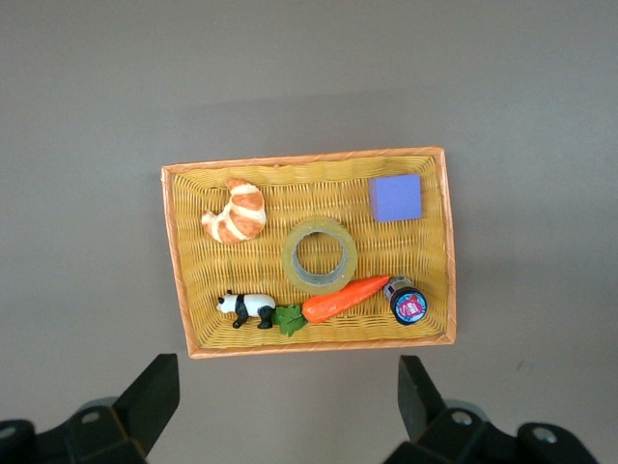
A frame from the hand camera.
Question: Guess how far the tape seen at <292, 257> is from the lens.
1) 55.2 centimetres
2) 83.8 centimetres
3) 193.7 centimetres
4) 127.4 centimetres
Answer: 1)

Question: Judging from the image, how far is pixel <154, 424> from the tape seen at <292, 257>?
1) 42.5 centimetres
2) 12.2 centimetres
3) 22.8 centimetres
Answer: 1)

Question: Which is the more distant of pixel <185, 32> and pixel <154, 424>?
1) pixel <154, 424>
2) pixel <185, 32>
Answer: 2)

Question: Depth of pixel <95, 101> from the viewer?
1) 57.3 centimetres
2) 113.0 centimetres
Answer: 1)

